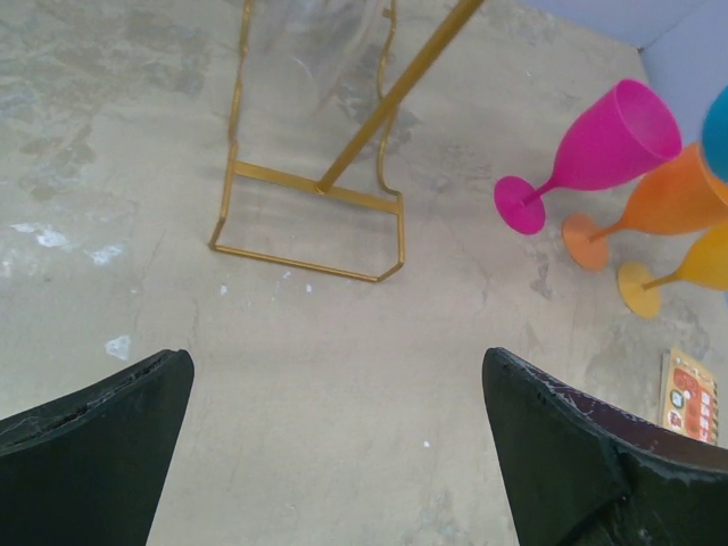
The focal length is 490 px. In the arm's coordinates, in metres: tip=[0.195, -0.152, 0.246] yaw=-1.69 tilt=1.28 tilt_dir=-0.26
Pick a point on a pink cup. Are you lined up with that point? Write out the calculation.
Pink cup: pixel (622, 139)
Going straight down, the gripper lands at: (204, 436)
Gap right in the picture ≈ 0.287 m
Gap up in the picture ≈ 0.238 m
Picture right, in the arm's axes = (cos(yaw), sin(yaw)) = (cos(-1.69), sin(-1.69)) = (-0.119, -0.993)
Picture up, in the arm's axes = (-sin(yaw), cos(yaw)) = (0.993, -0.119)
Move = gap right × picture right + gap up × picture up = 0.287 × (-0.119, -0.993) + 0.238 × (0.993, -0.119) = (0.202, -0.313) m
Target = tip + move = (0.195, -0.152) + (0.202, -0.313) = (0.397, -0.465) m
Distance to move = √(0.202² + (-0.313)²) = 0.373 m
Lined up (within 0.02 m)? 0.373 ≥ 0.02, so no
